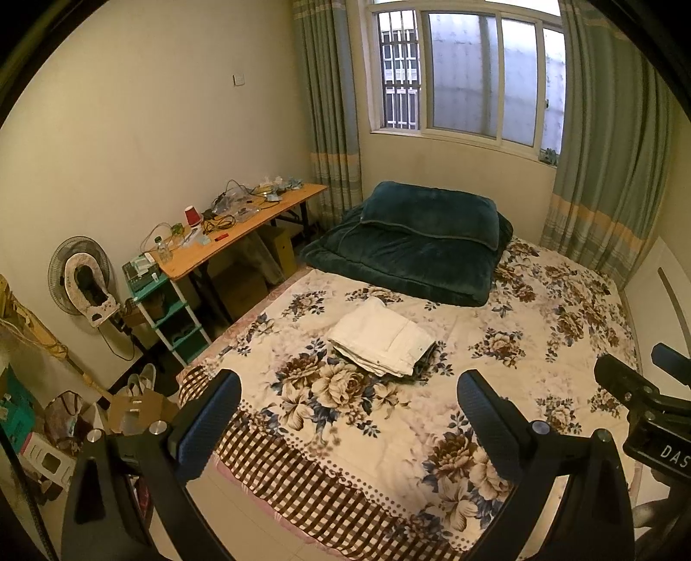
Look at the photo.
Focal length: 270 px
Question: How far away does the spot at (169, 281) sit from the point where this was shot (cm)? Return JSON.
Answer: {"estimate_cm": 130.0}

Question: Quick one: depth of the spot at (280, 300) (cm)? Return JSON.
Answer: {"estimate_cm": 131.9}

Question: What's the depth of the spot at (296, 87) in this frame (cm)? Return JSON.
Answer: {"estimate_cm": 181.7}

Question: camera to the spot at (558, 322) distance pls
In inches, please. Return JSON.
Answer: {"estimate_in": 38.3}

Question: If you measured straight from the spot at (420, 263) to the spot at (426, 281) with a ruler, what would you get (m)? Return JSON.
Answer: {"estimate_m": 0.092}

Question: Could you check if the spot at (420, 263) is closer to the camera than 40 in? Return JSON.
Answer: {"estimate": false}

